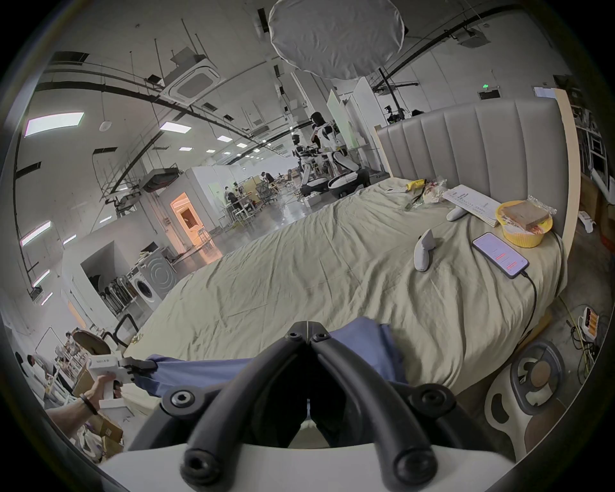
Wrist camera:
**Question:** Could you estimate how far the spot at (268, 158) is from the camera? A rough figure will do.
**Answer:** 666 centimetres

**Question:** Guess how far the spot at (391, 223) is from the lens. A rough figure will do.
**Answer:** 62 centimetres

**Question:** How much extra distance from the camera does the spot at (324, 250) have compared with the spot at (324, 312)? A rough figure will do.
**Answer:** 26 centimetres

